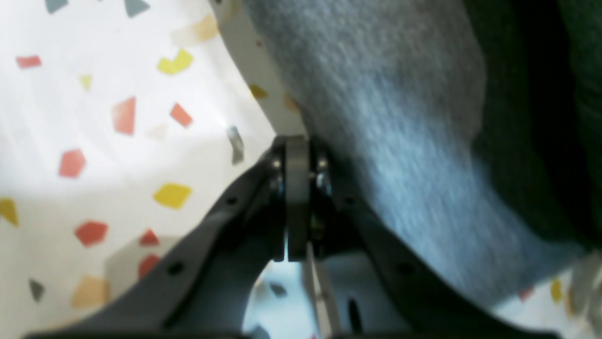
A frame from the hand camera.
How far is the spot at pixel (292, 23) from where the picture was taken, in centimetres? 9.8
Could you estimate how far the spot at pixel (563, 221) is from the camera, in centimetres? 14.0
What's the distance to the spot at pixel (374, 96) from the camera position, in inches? 4.2
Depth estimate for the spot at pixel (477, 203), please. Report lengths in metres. 0.129
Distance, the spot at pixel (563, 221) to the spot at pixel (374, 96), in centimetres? 11.5
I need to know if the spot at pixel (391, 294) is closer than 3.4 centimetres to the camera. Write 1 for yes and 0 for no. 0
